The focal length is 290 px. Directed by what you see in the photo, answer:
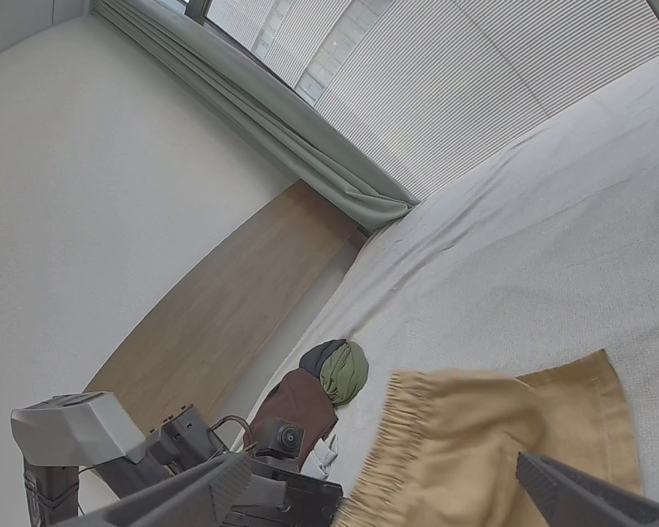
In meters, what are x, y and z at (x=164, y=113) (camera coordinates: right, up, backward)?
(-0.848, 0.769, -1.343)

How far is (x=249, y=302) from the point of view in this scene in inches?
43.50

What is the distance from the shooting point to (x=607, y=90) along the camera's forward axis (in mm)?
550

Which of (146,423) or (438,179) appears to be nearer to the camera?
(146,423)

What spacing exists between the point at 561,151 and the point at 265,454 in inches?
30.35

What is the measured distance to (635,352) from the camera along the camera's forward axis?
0.465 ft

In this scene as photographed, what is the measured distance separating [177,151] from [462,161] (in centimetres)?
128.9

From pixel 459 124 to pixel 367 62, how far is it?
1.559 ft

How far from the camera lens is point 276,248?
4.145 ft

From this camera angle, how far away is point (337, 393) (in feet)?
1.649

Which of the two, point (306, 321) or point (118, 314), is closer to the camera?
point (118, 314)

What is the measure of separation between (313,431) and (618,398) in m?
0.452

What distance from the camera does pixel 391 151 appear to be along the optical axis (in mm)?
1331

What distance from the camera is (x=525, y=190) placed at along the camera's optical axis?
0.522 metres

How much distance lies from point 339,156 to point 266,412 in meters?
1.097

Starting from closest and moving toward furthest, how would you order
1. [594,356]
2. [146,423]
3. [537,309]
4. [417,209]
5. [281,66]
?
[594,356]
[537,309]
[146,423]
[417,209]
[281,66]

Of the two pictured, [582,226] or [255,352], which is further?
[255,352]

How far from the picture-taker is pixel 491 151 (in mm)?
1067

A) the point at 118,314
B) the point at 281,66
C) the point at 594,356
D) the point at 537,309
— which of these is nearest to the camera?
the point at 594,356

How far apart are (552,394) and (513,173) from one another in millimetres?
662

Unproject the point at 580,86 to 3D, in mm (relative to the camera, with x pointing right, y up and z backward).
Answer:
(856, 691, -733)

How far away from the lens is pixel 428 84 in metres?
1.067

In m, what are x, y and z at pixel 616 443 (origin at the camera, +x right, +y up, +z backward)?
(0.188, -0.114, -0.108)
